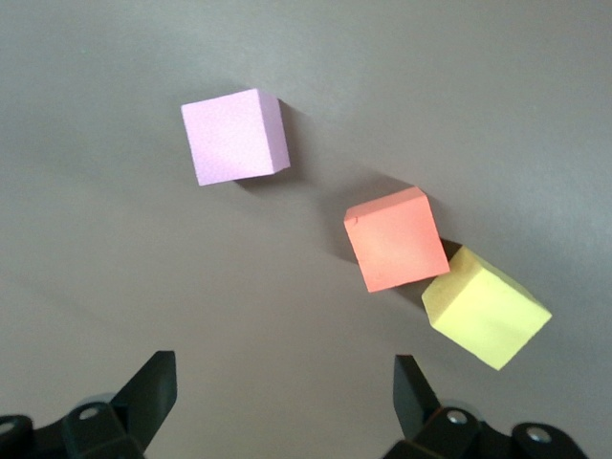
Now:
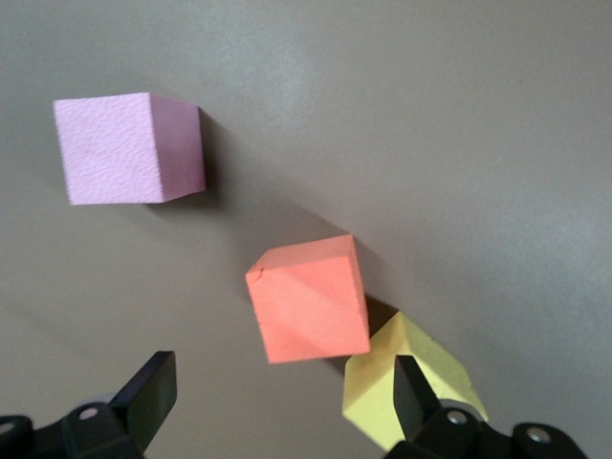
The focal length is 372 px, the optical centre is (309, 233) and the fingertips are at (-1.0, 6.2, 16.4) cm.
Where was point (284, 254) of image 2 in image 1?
[367, 207]
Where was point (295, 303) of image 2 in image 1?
[385, 240]
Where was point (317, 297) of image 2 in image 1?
[403, 233]
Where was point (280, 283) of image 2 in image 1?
[372, 226]
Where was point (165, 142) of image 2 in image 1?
[268, 126]
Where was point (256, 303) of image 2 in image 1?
[354, 245]
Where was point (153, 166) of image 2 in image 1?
[264, 146]
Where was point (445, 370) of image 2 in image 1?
[510, 284]
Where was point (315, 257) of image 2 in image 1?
[396, 203]
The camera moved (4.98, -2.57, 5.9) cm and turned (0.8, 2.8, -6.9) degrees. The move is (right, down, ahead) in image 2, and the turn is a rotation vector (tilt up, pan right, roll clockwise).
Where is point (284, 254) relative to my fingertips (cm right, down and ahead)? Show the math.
Same point in image 1: (367, 207)
Lens distortion: small
Corrected for the turn = (367, 207) rotated by (-0.8, -2.8, 6.9) degrees = (351, 218)
Parallax in x = 351 - 284 = 67 px
Pixels from centre = 351 - 309 = 42 px
Depth = (focal length × move right - pixels from centre × move ahead) / parallax = (372 × 4.98 - 42 × 5.9) / 67 = (1852.56 - 247.8) / 67 = 1604.76 / 67 = 24.0 cm
Right of the camera = (x - centre x) × depth / focal length = (284 - 309) × 24.0 / 372 = -1.6 cm
Down from the camera = (y - centre y) × depth / focal length = (254 - 233) × 24.0 / 372 = 1.4 cm
Offset = (right, down, depth) - fingertips = (-1.6, 1.4, 24.0) - (-1.0, 6.2, 16.4) = (-0.6, -4.8, 7.6) cm
Between the fingers? no
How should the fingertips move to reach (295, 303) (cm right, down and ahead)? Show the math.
Same point in image 1: (385, 240)
Lens distortion: small
Corrected for the turn = (385, 240) rotated by (-0.8, -2.8, 6.9) degrees = (365, 253)
Parallax in x = 365 - 295 = 70 px
Pixels from centre = 365 - 309 = 56 px
Depth = (focal length × move right - pixels from centre × move ahead) / parallax = (372 × 4.98 - 56 × 5.9) / 70 = (1852.56 - 330.4) / 70 = 1522.16 / 70 = 21.7 cm
Right of the camera = (x - centre x) × depth / focal length = (295 - 309) × 21.7 / 372 = -0.8 cm
Down from the camera = (y - centre y) × depth / focal length = (303 - 233) × 21.7 / 372 = 4.1 cm
Offset = (right, down, depth) - fingertips = (-0.8, 4.1, 21.7) - (-1.0, 6.2, 16.4) = (0.2, -2.1, 5.3) cm
Between the fingers? no
